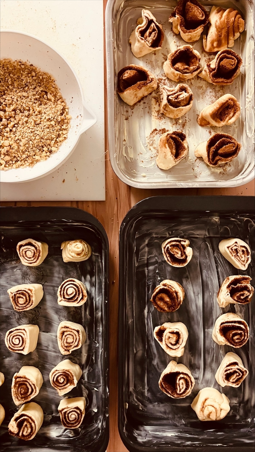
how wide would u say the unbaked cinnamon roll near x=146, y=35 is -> Approx. 5.0 cm.
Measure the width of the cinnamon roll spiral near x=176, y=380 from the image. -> Approx. 5.9 cm.
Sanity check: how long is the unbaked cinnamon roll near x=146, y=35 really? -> Approx. 7.3 cm.
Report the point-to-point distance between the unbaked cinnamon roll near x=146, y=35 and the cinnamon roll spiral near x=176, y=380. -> Approx. 54.2 cm.
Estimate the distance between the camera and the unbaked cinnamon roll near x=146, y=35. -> Approx. 58.4 cm.
